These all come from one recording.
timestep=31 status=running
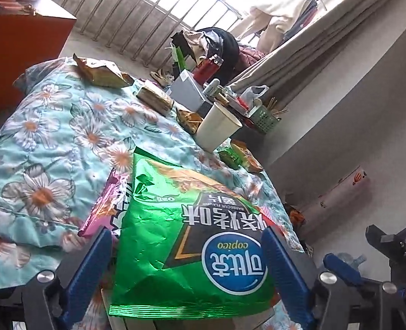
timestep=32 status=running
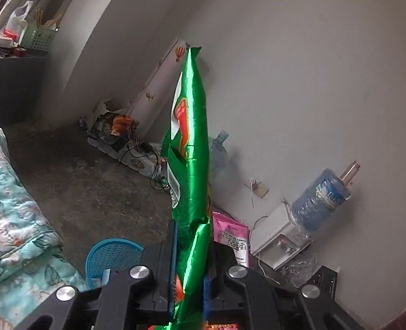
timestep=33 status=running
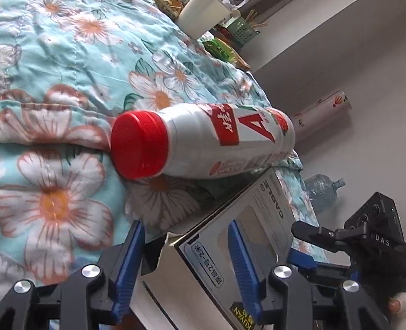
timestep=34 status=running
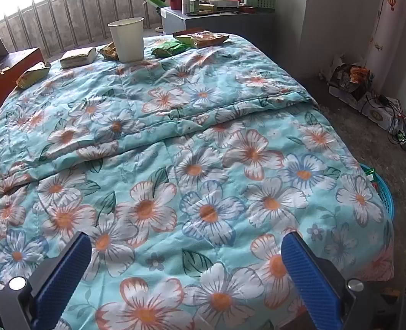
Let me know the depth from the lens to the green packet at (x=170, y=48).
17.0 inches
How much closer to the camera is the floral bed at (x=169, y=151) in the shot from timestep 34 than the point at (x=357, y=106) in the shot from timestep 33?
47.1 inches
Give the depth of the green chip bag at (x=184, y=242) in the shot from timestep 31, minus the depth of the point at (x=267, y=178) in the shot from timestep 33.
-2.2 inches
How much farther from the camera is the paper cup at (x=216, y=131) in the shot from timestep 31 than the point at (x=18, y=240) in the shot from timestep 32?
8.6 inches
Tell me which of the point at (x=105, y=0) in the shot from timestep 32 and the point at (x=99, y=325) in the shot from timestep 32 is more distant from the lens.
The point at (x=105, y=0) in the shot from timestep 32
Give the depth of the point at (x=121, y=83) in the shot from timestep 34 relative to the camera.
14.5 inches
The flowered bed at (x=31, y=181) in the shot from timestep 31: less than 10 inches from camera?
Yep
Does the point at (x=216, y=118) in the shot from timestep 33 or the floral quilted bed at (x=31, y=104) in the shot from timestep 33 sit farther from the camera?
The point at (x=216, y=118) in the shot from timestep 33
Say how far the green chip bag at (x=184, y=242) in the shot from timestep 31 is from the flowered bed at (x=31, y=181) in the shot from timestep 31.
5.8 inches
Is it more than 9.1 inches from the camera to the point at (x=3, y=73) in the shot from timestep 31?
Yep
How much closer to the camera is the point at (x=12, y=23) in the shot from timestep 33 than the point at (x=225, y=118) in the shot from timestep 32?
56.2 inches
